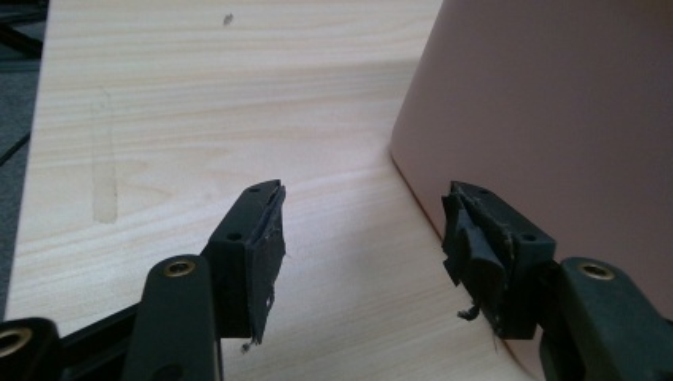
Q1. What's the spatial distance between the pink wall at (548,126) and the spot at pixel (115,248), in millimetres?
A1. It comes to 170 millimetres.

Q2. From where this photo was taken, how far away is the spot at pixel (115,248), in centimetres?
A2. The depth is 14.3 centimetres.

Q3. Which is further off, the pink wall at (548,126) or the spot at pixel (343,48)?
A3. The spot at pixel (343,48) sits farther back.

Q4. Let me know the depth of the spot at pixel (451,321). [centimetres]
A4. The spot at pixel (451,321) sits about 15.0 centimetres away.

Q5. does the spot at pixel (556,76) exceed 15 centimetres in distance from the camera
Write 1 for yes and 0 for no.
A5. 0

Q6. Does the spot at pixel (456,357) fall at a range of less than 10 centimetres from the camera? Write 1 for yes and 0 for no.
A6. 0

